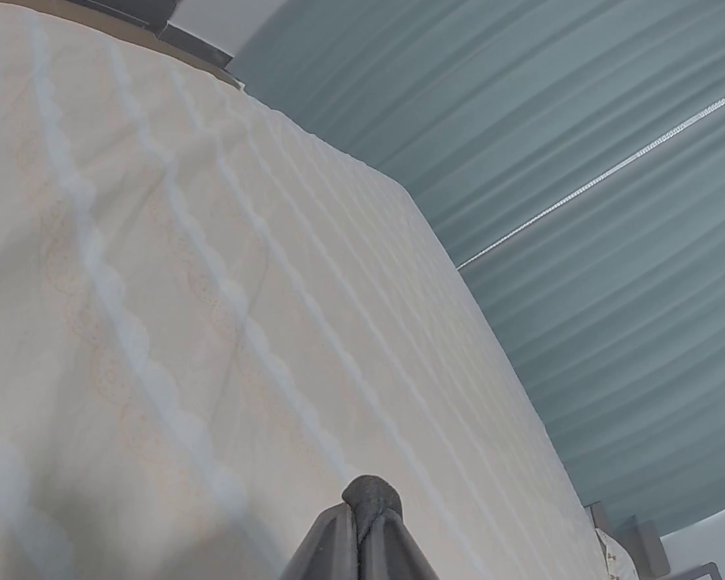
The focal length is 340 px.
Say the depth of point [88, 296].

The depth is 5.1 in.

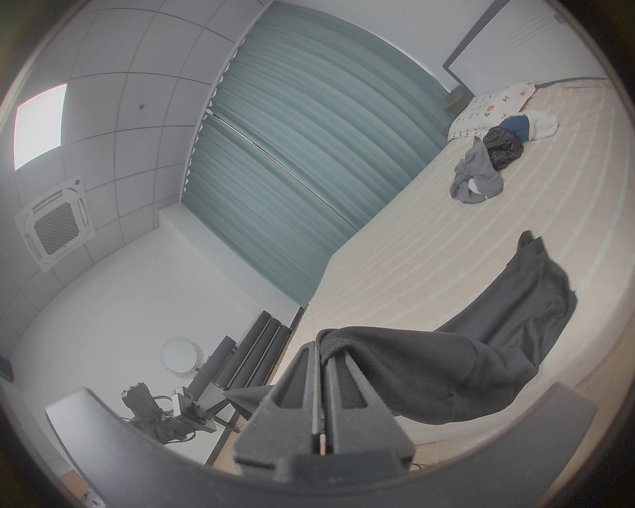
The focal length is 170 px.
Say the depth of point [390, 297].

The depth is 21.1 in.

